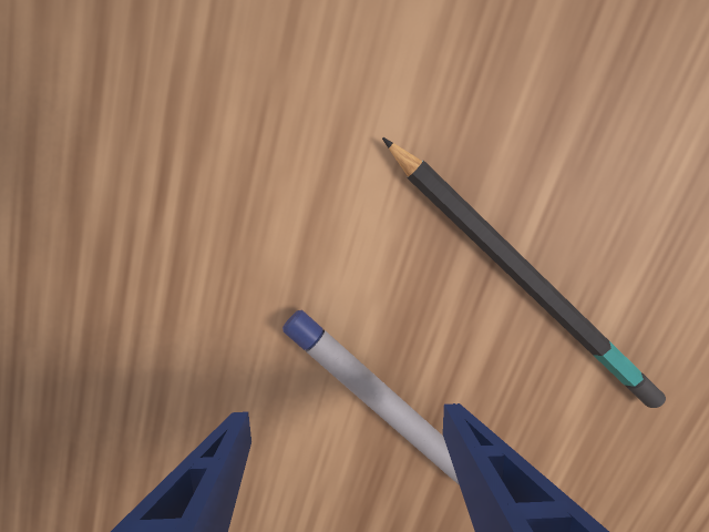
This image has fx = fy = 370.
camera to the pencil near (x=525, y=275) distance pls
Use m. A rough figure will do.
0.13 meters
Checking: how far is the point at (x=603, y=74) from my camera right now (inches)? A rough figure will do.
5 inches
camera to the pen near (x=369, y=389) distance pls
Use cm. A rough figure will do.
13 centimeters
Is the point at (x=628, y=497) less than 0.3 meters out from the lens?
yes
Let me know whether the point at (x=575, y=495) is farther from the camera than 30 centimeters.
no
